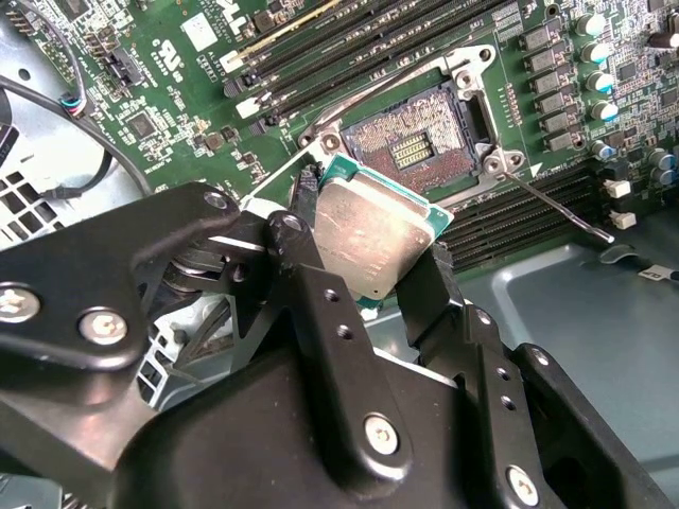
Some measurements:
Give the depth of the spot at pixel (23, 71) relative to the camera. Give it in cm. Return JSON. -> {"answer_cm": 21.7}
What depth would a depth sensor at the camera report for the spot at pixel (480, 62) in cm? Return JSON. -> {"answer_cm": 19.4}
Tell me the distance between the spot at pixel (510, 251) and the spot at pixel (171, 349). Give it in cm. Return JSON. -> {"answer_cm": 23.7}
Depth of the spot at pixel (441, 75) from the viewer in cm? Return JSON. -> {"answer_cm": 19.8}
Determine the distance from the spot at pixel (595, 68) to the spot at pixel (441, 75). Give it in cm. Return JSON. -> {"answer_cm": 7.2}
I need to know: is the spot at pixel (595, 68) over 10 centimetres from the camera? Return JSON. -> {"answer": true}
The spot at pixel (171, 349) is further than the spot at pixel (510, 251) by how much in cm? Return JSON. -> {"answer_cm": 5.1}
